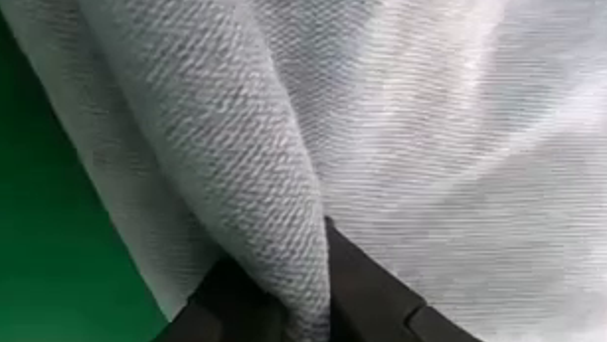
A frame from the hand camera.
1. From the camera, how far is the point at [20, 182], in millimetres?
94 millimetres.
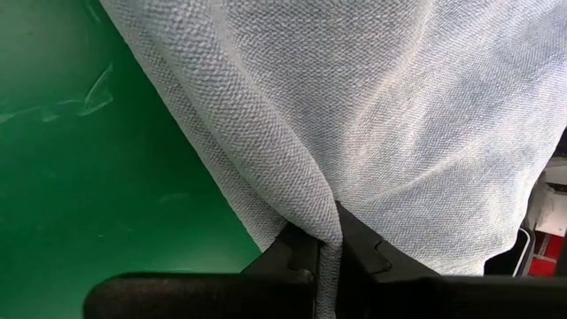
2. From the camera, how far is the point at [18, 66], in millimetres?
68 millimetres.
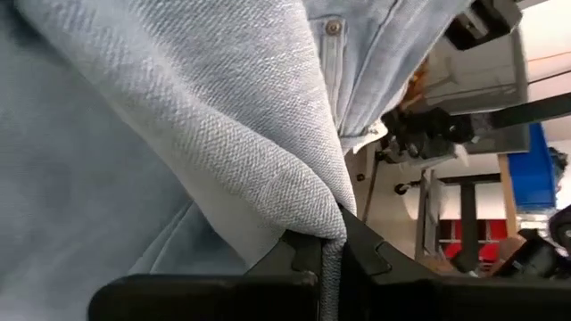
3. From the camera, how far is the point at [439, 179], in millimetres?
2728 millimetres.
